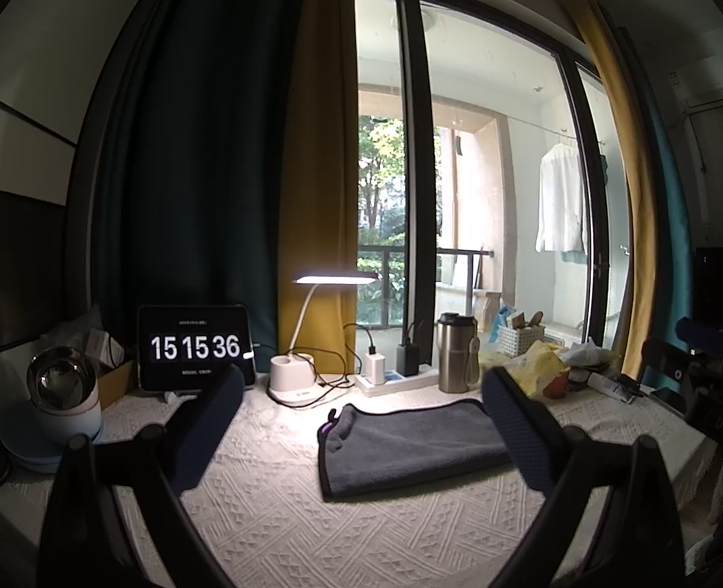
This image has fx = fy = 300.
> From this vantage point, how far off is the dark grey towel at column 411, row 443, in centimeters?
39.2 centimeters
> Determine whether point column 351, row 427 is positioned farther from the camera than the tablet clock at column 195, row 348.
no
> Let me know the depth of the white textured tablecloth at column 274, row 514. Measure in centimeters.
25.0 centimeters
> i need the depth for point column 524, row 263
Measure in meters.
2.026 meters
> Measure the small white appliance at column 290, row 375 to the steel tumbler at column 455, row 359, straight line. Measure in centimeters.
33.1 centimeters
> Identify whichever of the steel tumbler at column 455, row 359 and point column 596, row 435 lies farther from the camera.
the steel tumbler at column 455, row 359
